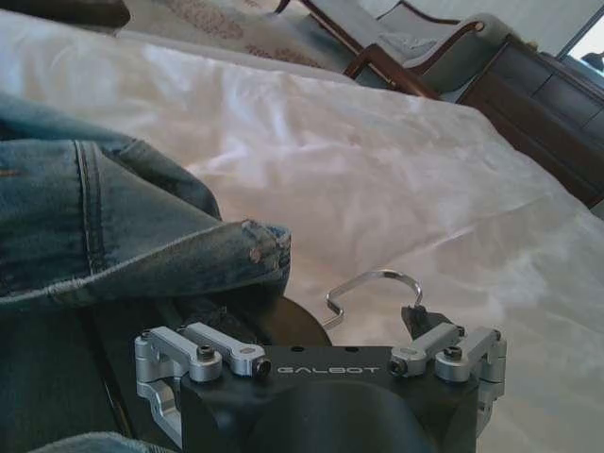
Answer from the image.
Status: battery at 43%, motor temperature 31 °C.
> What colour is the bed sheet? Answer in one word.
White
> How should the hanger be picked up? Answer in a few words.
Grip the metal hook gently
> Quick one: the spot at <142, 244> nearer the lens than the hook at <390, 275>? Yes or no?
yes
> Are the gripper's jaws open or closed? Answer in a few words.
Open, spread apart
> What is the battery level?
The battery is at 43%.
